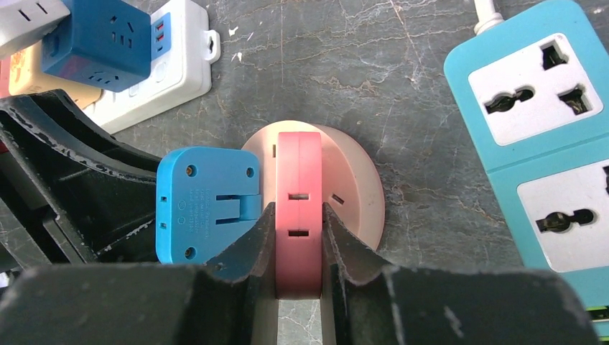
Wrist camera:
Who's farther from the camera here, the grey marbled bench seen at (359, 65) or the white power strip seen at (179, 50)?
the white power strip
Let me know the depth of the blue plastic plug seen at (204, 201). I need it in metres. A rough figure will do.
0.15 m
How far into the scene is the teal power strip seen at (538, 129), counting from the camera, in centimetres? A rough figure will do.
12 cm
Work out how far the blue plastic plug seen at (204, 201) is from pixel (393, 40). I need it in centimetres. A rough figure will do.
14 cm
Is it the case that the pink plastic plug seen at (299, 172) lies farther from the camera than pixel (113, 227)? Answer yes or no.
no
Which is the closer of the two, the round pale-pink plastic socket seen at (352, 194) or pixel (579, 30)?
pixel (579, 30)
